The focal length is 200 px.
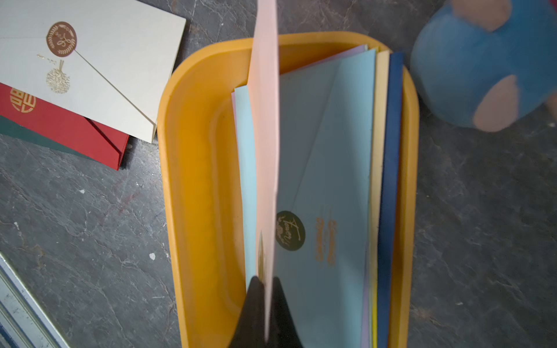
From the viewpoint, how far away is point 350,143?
115 millimetres

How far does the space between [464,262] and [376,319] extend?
0.466ft

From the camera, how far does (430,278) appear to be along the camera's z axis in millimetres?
196

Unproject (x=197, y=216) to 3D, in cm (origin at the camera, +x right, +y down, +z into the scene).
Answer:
(-5.9, 3.3, 16.5)

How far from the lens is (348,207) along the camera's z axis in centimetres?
12.0

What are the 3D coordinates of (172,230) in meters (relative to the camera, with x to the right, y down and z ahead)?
(-0.069, 0.038, 0.141)

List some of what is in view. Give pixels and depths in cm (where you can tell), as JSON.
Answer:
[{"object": "mustard storage box", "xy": [193, 151], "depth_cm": 15.8}, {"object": "blue envelope", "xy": [325, 151], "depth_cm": 12.1}, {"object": "pink envelope", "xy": [267, 121]}]

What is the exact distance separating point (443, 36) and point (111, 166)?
0.935 ft

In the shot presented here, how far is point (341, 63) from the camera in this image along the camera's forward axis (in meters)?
0.111

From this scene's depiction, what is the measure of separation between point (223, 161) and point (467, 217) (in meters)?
0.237

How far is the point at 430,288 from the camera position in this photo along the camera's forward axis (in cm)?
19.7

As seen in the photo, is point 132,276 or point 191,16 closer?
point 191,16

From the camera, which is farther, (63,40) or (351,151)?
(63,40)

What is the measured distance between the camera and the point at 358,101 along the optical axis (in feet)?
0.361

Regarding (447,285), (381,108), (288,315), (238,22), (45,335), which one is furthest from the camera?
(45,335)

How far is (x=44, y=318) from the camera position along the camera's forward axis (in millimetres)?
231

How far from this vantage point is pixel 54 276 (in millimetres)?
222

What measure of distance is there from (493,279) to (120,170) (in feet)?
1.269
